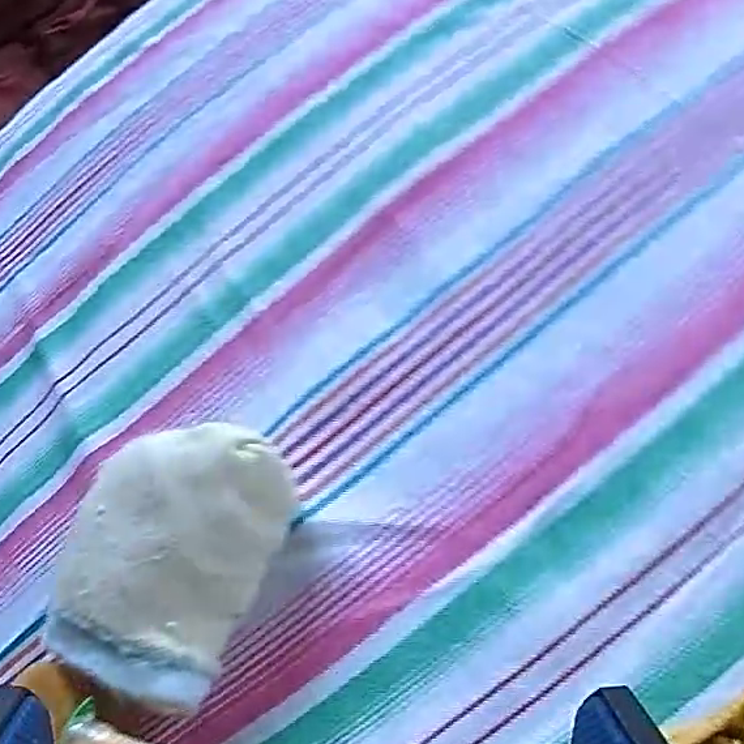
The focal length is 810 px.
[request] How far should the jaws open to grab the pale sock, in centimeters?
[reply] 5.2 centimeters
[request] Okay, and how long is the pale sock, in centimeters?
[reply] 7.4 centimeters
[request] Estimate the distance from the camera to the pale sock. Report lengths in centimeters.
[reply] 19.8 centimeters
